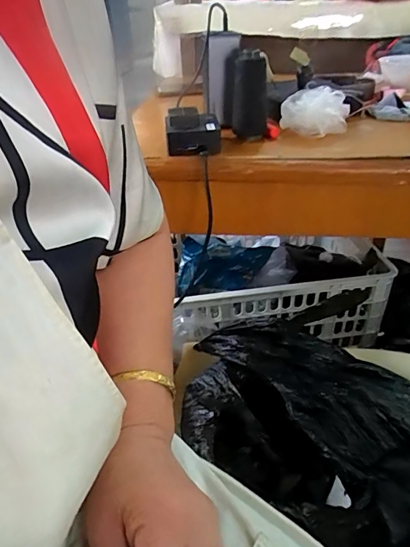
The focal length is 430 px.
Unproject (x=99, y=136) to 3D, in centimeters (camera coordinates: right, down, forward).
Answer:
(-6.0, -7.9, 24.8)

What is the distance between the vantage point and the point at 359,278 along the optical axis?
0.88m

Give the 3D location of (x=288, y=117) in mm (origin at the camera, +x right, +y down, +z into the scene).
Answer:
(120, -224, 621)

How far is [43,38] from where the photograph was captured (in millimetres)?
206

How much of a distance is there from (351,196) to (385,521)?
17.45 inches

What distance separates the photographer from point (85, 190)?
0.719 ft

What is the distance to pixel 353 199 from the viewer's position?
1.895ft

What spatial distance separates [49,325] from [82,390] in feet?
0.14

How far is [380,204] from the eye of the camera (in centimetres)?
57.0

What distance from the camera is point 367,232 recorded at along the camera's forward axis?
1.962ft

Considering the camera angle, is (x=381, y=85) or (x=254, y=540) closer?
(x=254, y=540)

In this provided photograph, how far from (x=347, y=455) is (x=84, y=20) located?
0.54 m

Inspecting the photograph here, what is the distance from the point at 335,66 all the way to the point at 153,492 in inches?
40.76

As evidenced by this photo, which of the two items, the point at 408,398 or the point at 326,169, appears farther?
the point at 408,398

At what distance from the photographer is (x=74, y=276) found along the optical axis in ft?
0.69

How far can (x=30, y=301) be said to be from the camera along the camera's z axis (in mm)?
180

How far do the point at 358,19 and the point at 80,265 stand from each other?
1106mm

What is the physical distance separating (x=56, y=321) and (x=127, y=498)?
123 mm

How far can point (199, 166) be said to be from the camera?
548mm

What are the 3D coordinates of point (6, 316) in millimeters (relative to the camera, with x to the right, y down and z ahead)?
(-80, 17, 173)

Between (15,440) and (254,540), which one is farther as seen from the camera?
(254,540)

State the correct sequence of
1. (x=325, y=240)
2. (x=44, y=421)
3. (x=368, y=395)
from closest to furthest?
(x=44, y=421) → (x=368, y=395) → (x=325, y=240)

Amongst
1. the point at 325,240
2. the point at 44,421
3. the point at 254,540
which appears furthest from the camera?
the point at 325,240
